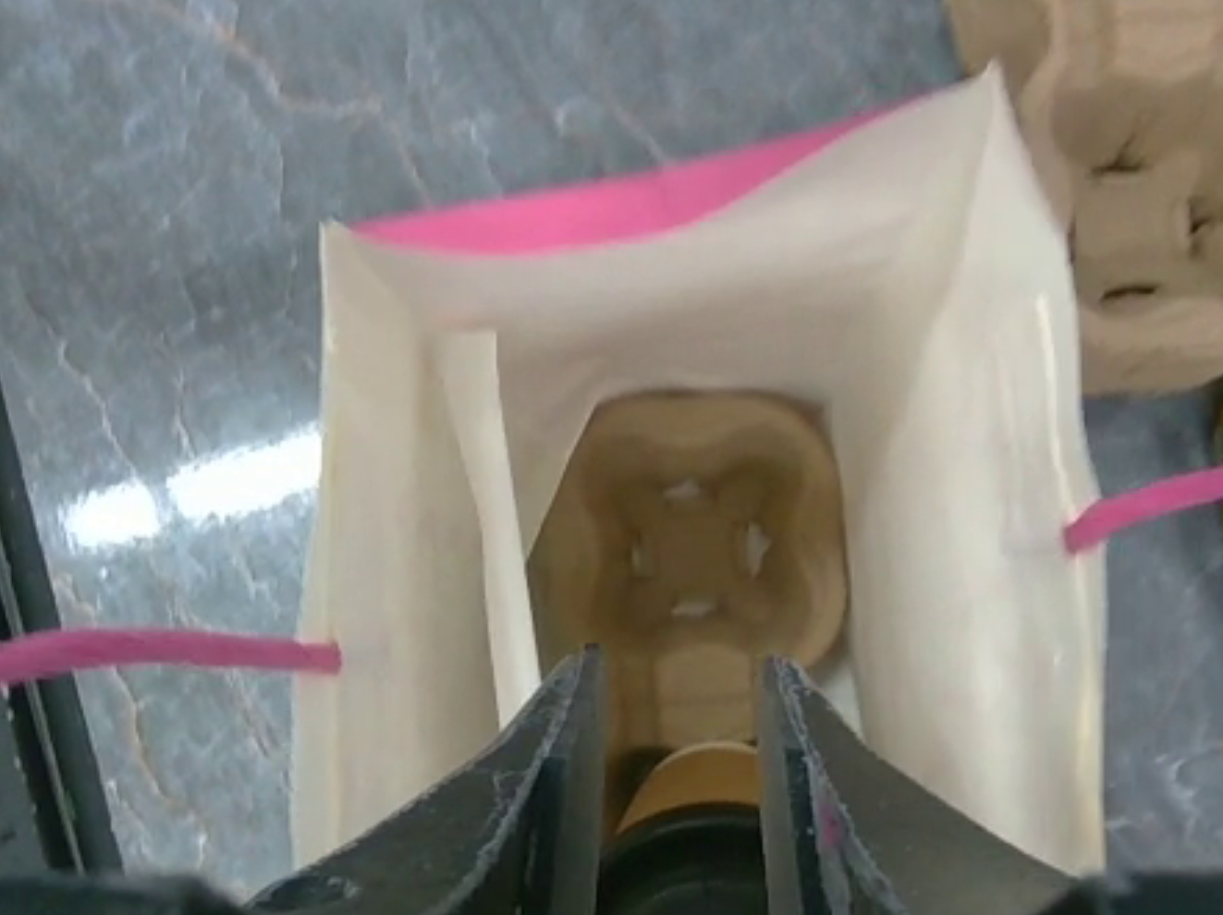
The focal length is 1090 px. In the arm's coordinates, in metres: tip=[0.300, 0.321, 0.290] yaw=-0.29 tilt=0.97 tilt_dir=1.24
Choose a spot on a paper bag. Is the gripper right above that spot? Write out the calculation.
Paper bag: pixel (869, 270)
Going straight down, the gripper lands at: (648, 665)
Error right in the picture: about 0.039 m
Error up in the picture: about 0.076 m
Picture right, in the arm's axes = (cos(yaw), sin(yaw)) = (cos(-0.29), sin(-0.29)) = (0.958, -0.286)
Picture up, in the arm's axes = (-sin(yaw), cos(yaw)) = (0.286, 0.958)
Move = error right * picture right + error up * picture up = 0.039 * (0.958, -0.286) + 0.076 * (0.286, 0.958) = (0.059, 0.062) m
Goal = tip + move = (0.300, 0.321) + (0.059, 0.062) = (0.359, 0.383) m
Distance to move = sqrt(0.059^2 + 0.062^2) = 0.086 m
Lined up (within 0.02 m)? 0.086 >= 0.02, so no
